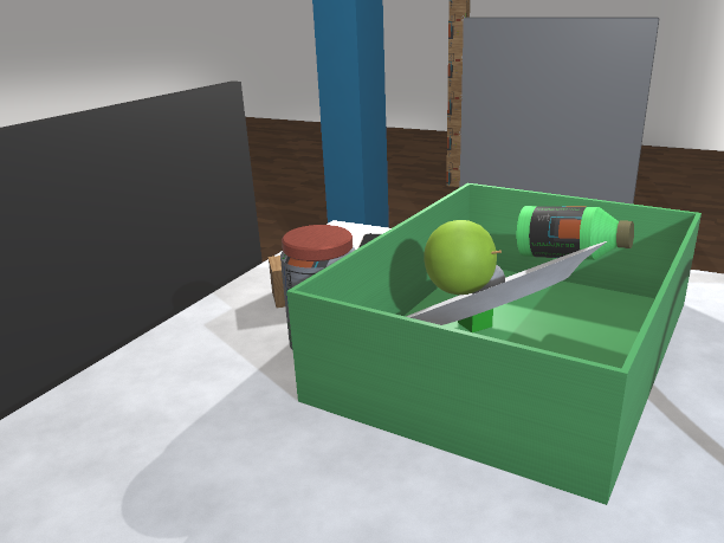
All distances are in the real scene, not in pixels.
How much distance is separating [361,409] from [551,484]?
7.15 inches

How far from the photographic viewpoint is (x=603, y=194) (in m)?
2.42

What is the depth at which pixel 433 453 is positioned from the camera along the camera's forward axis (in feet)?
1.83

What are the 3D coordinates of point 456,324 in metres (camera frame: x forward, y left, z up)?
(0.768, -0.112, -0.063)

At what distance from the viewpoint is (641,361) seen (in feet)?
1.66

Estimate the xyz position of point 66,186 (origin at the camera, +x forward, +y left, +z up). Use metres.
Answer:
(0.873, 0.381, 0.109)

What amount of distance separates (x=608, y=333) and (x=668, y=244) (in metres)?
0.14

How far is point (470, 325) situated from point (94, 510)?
1.395ft

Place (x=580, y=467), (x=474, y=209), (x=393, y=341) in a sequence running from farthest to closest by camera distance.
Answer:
(x=474, y=209), (x=393, y=341), (x=580, y=467)

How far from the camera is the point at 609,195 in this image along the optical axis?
2.41 metres

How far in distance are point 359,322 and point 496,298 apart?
0.13m

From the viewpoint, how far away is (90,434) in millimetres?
610

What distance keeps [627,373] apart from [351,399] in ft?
0.83

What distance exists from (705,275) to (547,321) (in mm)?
281

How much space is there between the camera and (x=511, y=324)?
76.2cm

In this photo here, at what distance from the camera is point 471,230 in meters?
0.66

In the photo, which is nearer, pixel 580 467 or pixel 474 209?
pixel 580 467

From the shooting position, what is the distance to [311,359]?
609mm

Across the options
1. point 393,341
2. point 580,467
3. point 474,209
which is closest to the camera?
point 580,467

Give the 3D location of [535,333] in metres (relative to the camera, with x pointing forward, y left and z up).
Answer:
(0.741, -0.200, -0.071)

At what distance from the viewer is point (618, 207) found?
0.80 meters
